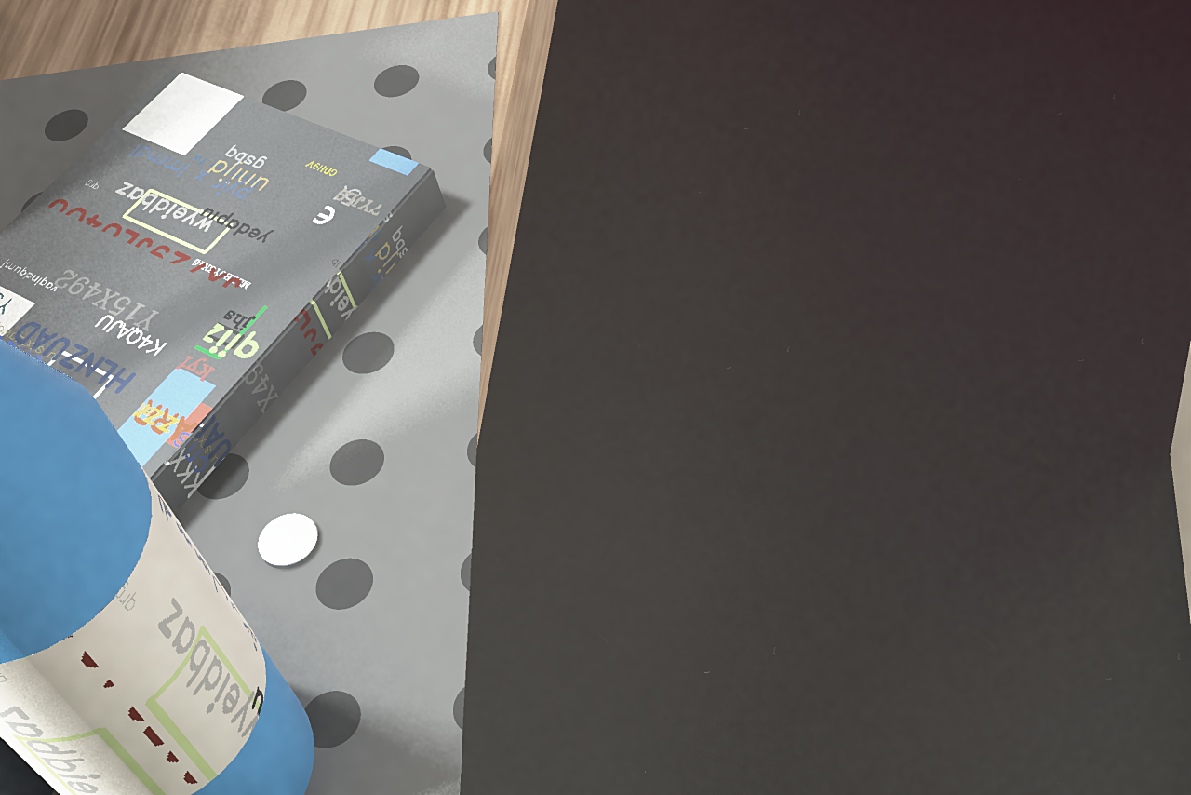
how far apart the book at (203, 265) and the coin at (288, 541)
A rough figure will do. Use a full sentence.
Answer: A string stretched from the book at (203, 265) to the coin at (288, 541) would measure 11 centimeters.
What's the camera's distance to the coin at (288, 541)? A rough figure will do. Use a full sentence.
Answer: The coin at (288, 541) lies at roughly 48 centimeters from the camera.
From where the camera is, is point (37, 787) the more distant one compared to point (247, 197)? True or false?
Answer: False.
Where along the depth axis is the book at (203, 265), counting from the camera? A rough figure will do. Use a full sentence.
Answer: Relative to the camera, the book at (203, 265) sits at a depth of 53 centimeters.
